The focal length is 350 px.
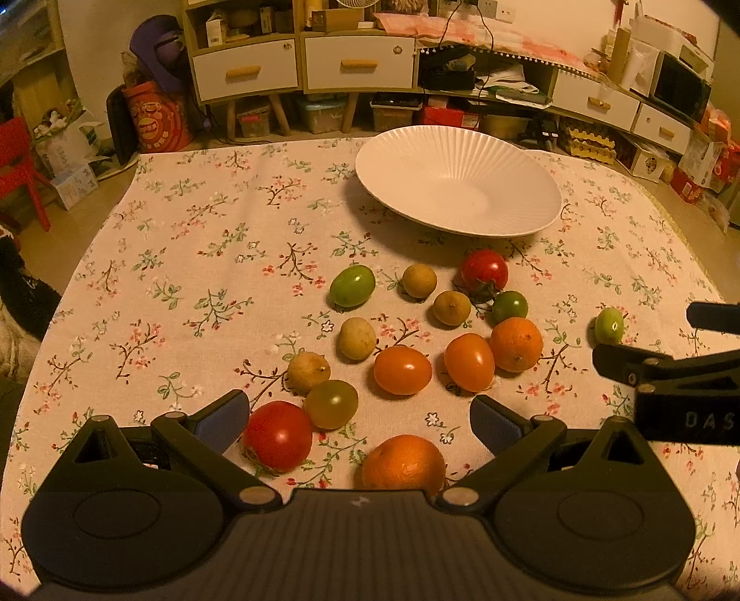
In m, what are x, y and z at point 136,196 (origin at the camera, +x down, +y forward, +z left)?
(-0.159, 0.366, 0.295)

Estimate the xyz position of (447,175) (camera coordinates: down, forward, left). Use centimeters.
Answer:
(-16.0, 36.0, -9.9)

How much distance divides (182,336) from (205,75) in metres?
1.154

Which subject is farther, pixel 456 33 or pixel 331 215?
pixel 456 33

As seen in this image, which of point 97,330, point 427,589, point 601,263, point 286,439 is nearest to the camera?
point 427,589

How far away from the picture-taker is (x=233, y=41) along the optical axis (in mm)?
841

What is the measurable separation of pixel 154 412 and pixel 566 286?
350 mm

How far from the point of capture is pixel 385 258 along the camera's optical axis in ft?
0.955

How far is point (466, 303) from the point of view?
236 mm

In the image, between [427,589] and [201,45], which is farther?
[201,45]

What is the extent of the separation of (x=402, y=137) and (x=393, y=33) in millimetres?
866

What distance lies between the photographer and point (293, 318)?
0.831 feet

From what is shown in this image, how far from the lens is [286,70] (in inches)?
36.70

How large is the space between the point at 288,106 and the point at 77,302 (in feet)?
3.767

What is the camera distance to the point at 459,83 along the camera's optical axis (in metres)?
0.974

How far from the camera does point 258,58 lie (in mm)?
879

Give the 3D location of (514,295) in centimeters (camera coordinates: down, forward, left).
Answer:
(-1.6, 23.4, -11.3)

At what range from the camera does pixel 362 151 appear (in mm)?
328

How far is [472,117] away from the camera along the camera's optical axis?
3.592ft

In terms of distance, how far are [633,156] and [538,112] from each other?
0.590 m

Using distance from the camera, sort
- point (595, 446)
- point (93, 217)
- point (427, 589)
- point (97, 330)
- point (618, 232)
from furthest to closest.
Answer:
point (93, 217) → point (618, 232) → point (97, 330) → point (595, 446) → point (427, 589)

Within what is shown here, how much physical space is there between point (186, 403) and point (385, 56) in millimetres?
1179

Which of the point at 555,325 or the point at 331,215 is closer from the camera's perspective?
the point at 555,325
